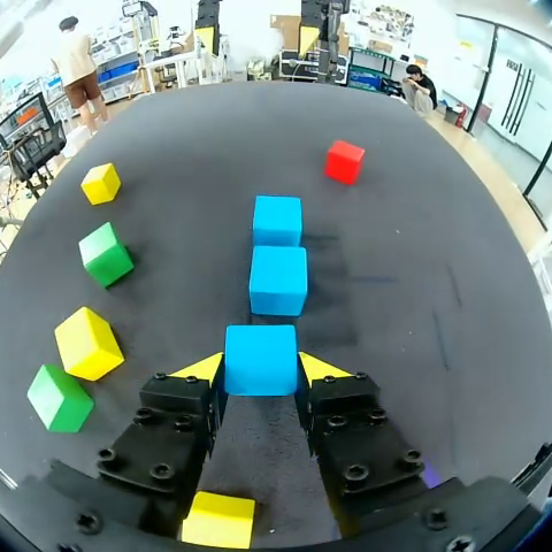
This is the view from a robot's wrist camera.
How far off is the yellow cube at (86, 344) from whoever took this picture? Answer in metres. 0.099 m
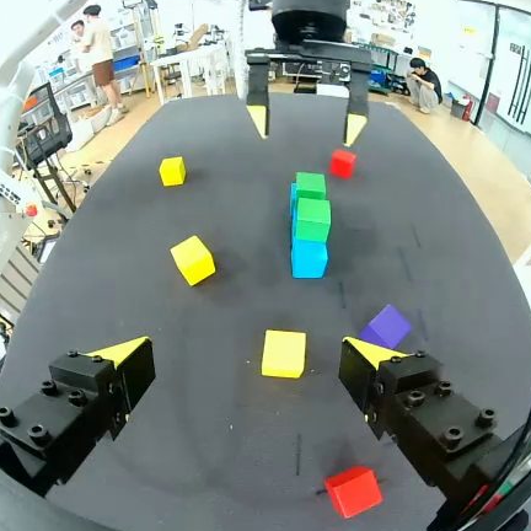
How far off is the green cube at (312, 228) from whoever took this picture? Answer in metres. 0.227 m
